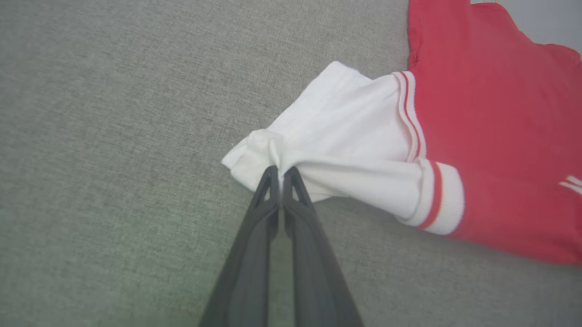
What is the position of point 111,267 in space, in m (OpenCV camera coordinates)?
(-0.081, 0.051, 0.097)

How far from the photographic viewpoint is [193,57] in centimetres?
14.3

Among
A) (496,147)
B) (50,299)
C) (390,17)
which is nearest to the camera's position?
(50,299)

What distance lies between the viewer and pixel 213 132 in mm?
127

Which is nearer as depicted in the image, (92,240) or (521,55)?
(92,240)

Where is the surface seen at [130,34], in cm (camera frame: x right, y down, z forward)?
(-10.6, -8.1, 14.3)

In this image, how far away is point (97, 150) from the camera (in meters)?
0.112

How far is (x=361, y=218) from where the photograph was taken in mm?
126

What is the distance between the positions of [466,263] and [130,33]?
0.259 meters

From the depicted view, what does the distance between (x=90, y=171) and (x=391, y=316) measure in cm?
17.1

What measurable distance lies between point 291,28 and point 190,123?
0.110m

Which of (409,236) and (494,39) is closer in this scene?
(409,236)

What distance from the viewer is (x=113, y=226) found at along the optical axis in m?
0.102

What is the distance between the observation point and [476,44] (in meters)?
0.232

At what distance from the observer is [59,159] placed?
0.107 m

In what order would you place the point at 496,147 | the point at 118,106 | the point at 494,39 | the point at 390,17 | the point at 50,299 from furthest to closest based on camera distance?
the point at 494,39 > the point at 390,17 > the point at 496,147 > the point at 118,106 > the point at 50,299

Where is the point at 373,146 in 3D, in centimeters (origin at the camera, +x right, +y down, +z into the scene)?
(5.3, -0.6, 14.0)

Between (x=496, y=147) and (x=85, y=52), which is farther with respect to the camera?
(x=496, y=147)

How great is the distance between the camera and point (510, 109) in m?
0.200

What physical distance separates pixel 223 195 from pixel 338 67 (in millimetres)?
115

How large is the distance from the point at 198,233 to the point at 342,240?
75 mm

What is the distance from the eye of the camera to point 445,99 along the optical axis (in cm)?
18.6

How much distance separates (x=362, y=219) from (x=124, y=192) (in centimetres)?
12.6
